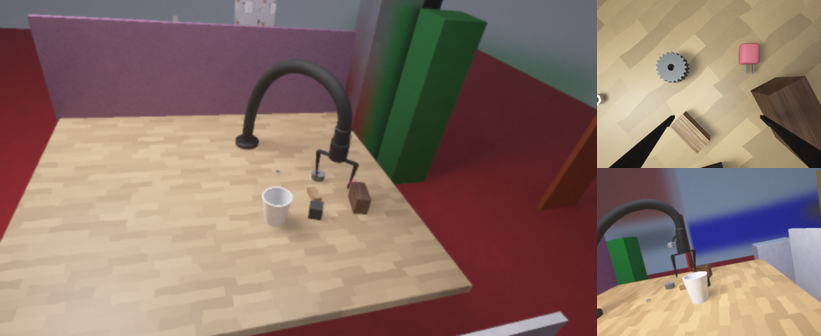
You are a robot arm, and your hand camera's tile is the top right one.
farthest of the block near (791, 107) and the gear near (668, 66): the gear
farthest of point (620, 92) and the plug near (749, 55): point (620, 92)
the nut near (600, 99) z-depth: 7.4 inches
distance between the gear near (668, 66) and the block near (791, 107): 6.7 inches
